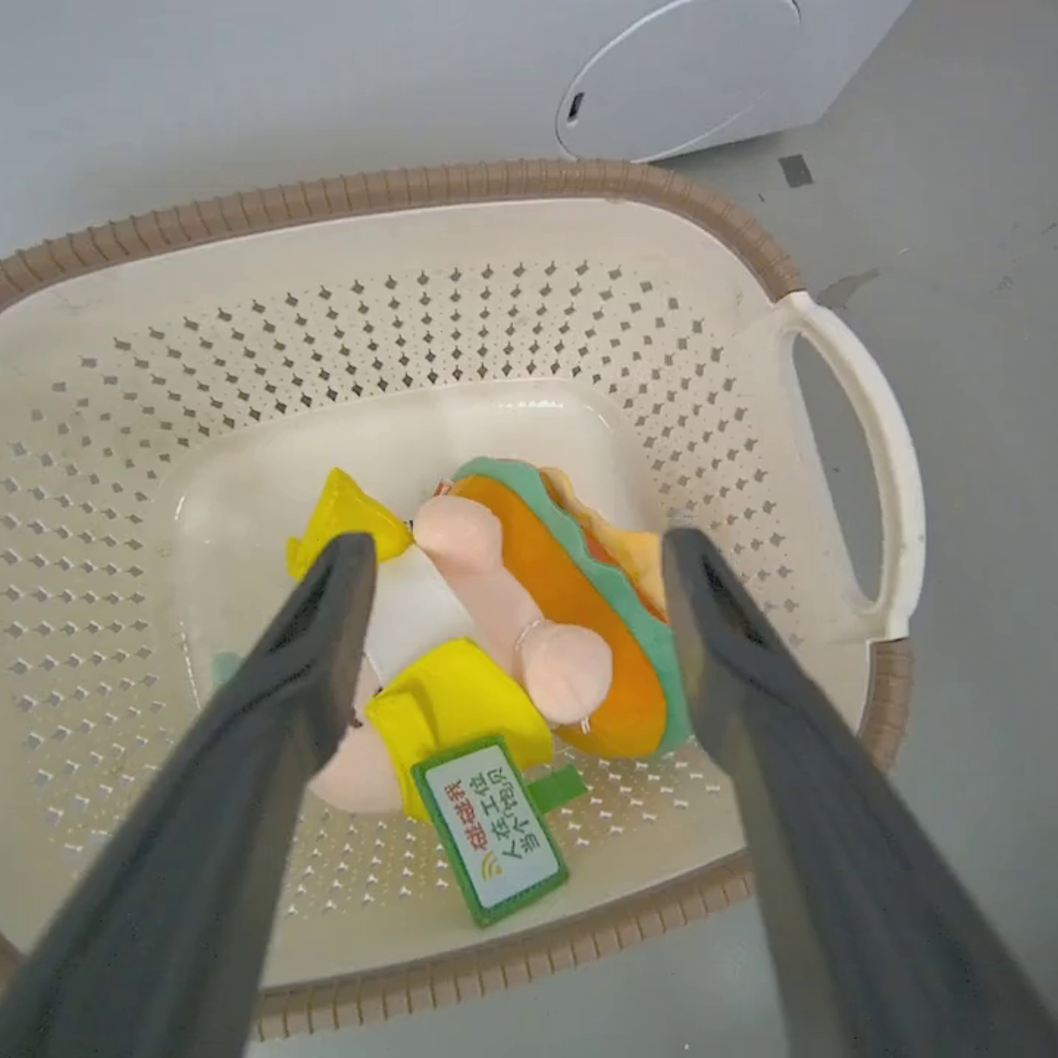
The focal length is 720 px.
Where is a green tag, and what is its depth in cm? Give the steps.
Location: (479, 805)
Opposite edges: (456, 749), (525, 905)
Size in pixels = sqrt((525 - 456)^2 + (905 - 749)^2) = 171 px
True size: about 5.2 cm
Distance = focal length * true size / size in pixels = 720 * 5.2 / 171 = 21.9 cm
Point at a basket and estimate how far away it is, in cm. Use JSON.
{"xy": [388, 325], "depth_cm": 30.3}
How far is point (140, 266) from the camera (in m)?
0.230
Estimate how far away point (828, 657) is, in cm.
24.5
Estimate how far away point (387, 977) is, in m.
0.193
